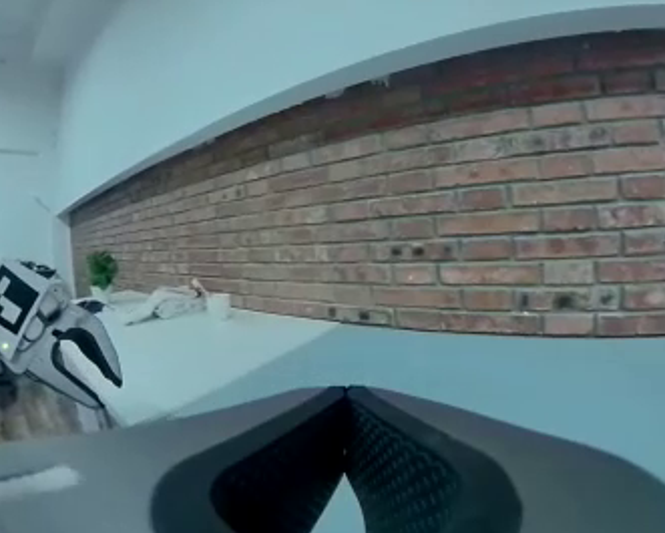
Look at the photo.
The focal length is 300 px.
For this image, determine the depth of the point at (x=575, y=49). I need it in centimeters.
Its depth is about 43.9cm.
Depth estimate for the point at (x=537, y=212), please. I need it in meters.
Depth: 0.555m.
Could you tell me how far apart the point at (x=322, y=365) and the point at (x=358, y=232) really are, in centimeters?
Estimated: 35.7cm.
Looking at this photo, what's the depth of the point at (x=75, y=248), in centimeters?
Close to 239.9cm.
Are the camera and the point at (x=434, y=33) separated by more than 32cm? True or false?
True
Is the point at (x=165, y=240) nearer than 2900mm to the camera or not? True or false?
True
